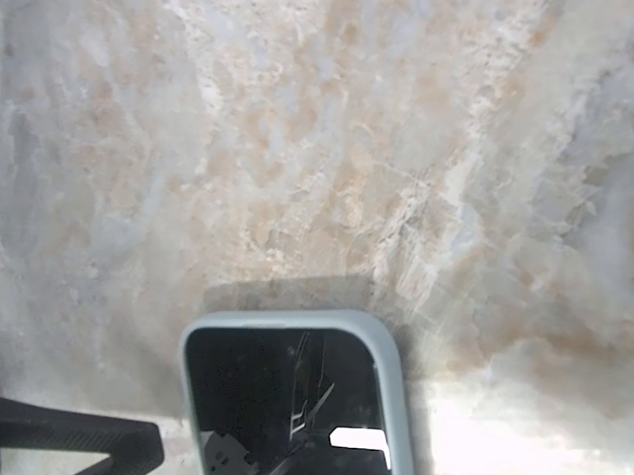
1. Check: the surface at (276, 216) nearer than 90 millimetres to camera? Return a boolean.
False
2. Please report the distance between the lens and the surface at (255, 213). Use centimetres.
Around 15.2 centimetres.
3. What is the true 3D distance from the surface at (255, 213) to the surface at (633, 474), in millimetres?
Around 121 millimetres.
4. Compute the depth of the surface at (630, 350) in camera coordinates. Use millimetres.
Around 99 millimetres.
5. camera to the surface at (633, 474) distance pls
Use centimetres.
Around 10.1 centimetres.
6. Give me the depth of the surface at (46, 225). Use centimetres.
Around 20.8 centimetres.
